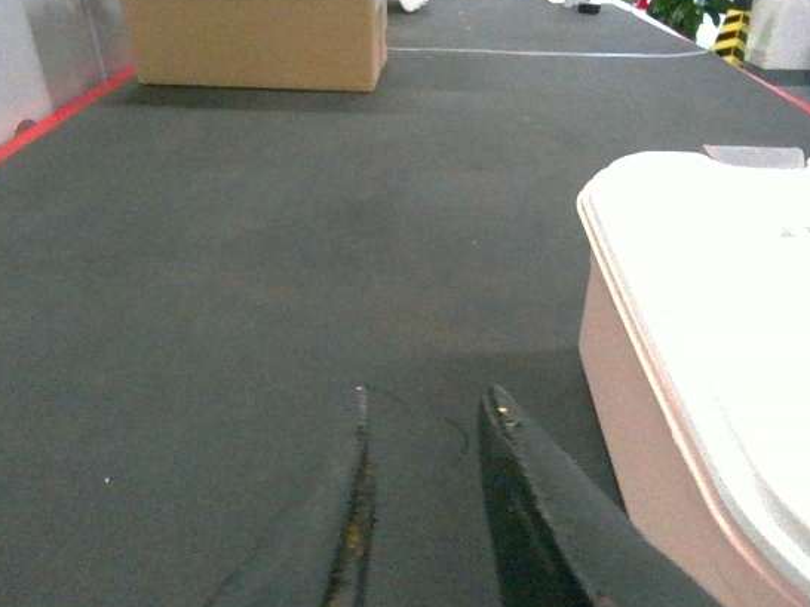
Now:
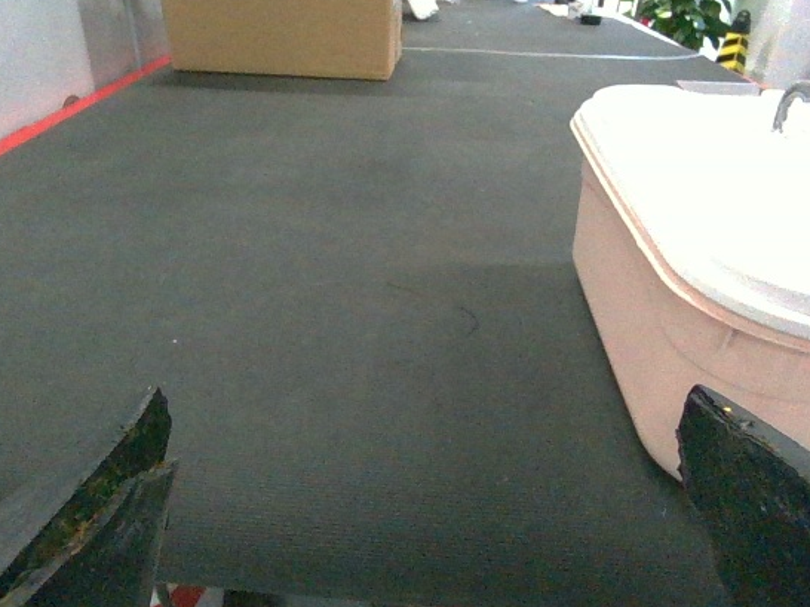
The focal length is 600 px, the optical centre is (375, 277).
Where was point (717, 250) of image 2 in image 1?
[793, 505]
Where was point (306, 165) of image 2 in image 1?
[277, 210]
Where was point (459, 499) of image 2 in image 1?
out of view
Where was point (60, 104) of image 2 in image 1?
[11, 131]
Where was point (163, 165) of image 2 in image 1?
[118, 213]
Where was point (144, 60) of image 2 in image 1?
[109, 72]
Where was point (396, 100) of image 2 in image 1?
[380, 118]
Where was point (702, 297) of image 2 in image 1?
[773, 574]
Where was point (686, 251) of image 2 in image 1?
[745, 491]
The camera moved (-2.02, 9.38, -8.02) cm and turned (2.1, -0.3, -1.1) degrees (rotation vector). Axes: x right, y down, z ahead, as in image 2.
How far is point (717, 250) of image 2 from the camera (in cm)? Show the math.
Same point in image 1: (793, 505)
Lens distortion: small
With the camera's turn undone = (793, 505) rotated by (-2.1, 0.3, 1.1) degrees = (799, 540)
Disparity in y = 540 − 250 = 290 px
Pixels from centre = 540 − 277 = 263 px
Depth = (focal length × move down − pixels from centre × move ahead) ÷ disparity = (600 × 9.38 − 263 × (-8.02)) ÷ 290 = (5628 − (-2109.26)) ÷ 290 = 7737.26 ÷ 290 = 26.7 cm
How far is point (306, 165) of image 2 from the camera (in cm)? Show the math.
Same point in image 1: (277, 210)
Lens distortion: small
With the camera's turn undone = (277, 210) rotated by (-2.1, 0.3, 1.1) degrees = (282, 230)
Disparity in y = 230 − 165 = 65 px
Pixels from centre = 230 − 277 = -47 px
Depth = (focal length × move down − pixels from centre × move ahead) ÷ disparity = (600 × 9.38 − (-47) × (-8.02)) ÷ 65 = (5628 − 376.94) ÷ 65 = 5251.06 ÷ 65 = 80.8 cm
